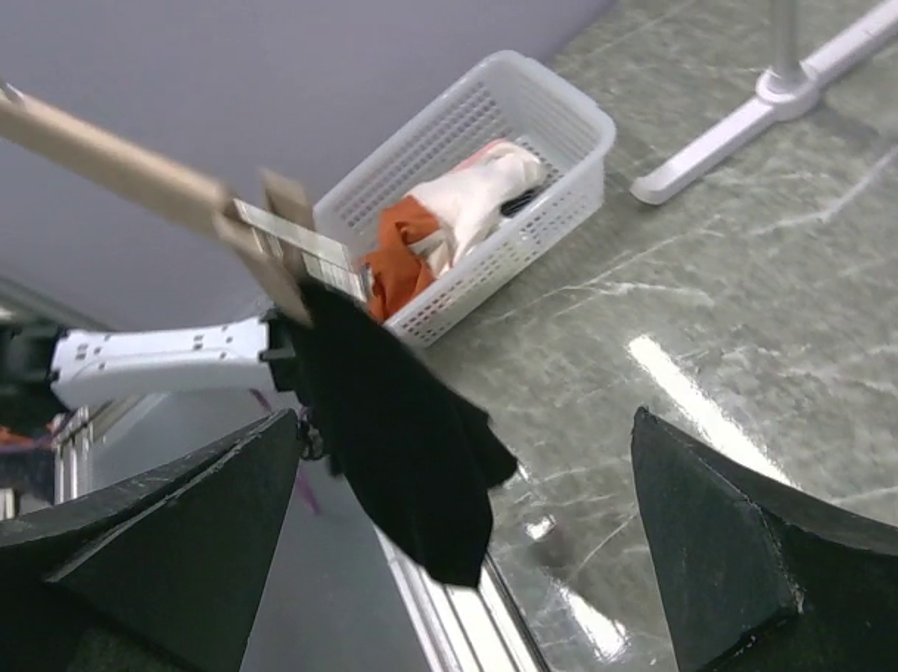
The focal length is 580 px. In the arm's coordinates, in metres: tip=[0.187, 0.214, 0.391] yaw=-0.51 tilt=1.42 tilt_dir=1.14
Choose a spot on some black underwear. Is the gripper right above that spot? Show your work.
Black underwear: pixel (400, 444)
Spot straight below the gripper: (710, 596)
Gap right in the picture ≈ -0.074 m
Gap up in the picture ≈ 0.033 m
Picture right, in the arm's axes = (cos(yaw), sin(yaw)) = (cos(-0.51), sin(-0.51)) = (0.873, -0.488)
Picture up, in the arm's axes = (-sin(yaw), cos(yaw)) = (0.488, 0.873)
Move = gap right * picture right + gap up * picture up = -0.074 * (0.873, -0.488) + 0.033 * (0.488, 0.873) = (-0.048, 0.065) m
Goal = tip + move = (0.187, 0.214) + (-0.048, 0.065) = (0.139, 0.279) m
Distance to move = sqrt((-0.048)^2 + 0.065^2) = 0.081 m
Lined up (within 0.02 m)? 0.081 >= 0.02, so no
